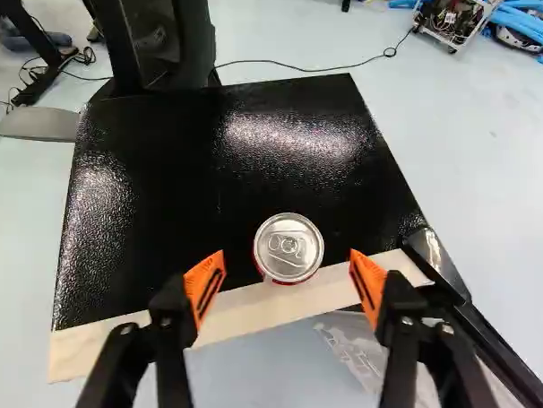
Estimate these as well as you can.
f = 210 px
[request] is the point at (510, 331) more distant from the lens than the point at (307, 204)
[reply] Yes
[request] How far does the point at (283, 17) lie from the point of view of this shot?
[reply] Somewhere near 198.6 cm.
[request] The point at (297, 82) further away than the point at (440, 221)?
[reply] No
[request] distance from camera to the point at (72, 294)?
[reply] Depth: 25.0 cm.
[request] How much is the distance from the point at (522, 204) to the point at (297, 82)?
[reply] Close to 174.2 cm.
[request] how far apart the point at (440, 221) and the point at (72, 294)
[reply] About 150.8 cm.
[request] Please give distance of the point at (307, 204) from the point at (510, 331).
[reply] Close to 141.4 cm.
